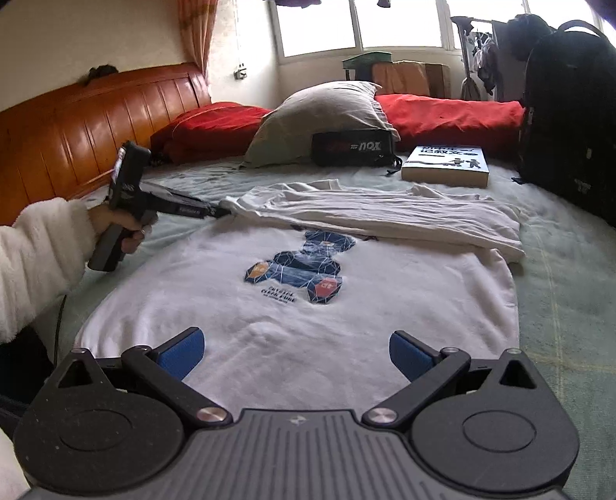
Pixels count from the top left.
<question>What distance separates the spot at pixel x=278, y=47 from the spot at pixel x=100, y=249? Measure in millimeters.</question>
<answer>around 2829 millimeters</answer>
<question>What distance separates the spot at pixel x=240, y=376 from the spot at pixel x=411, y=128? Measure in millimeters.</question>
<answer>around 814 millimeters</answer>
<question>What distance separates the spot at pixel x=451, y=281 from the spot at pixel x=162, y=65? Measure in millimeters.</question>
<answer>around 1790 millimeters</answer>
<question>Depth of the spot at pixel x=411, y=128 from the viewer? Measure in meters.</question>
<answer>around 0.764 meters</answer>
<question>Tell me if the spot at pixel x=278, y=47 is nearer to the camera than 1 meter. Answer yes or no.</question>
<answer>no</answer>
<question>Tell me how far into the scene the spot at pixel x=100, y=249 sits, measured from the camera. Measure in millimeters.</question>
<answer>around 305 millimeters</answer>
